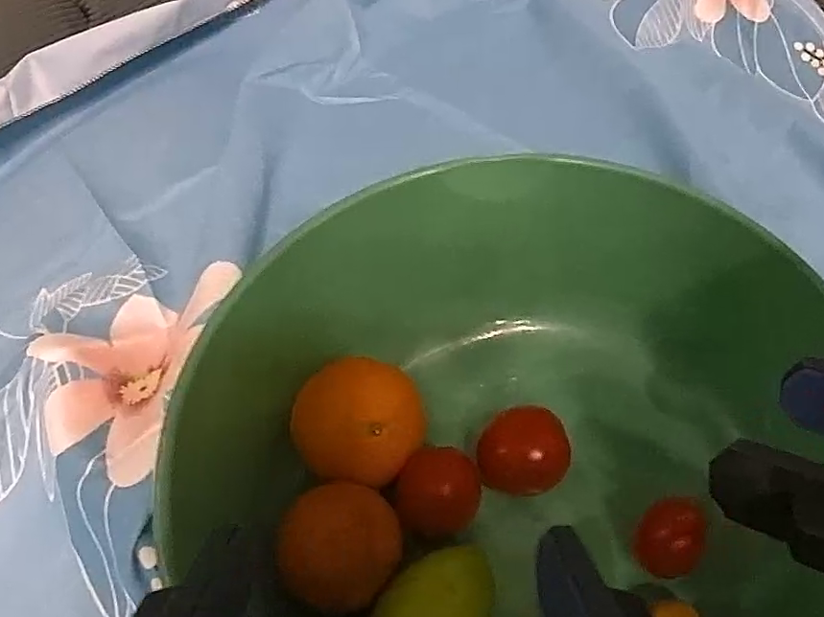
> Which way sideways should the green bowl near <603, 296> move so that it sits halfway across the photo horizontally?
Left.
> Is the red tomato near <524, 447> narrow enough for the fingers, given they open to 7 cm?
Yes.
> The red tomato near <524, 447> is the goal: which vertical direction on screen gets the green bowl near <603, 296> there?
Down.
